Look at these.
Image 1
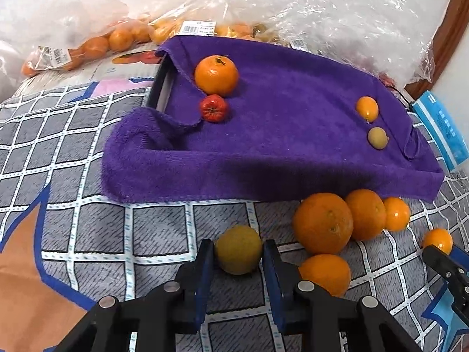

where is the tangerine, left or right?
Right.
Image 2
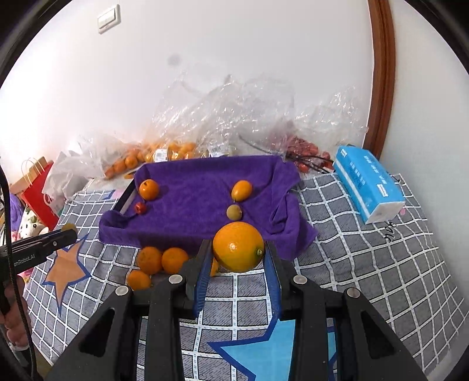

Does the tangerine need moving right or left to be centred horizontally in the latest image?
Right.
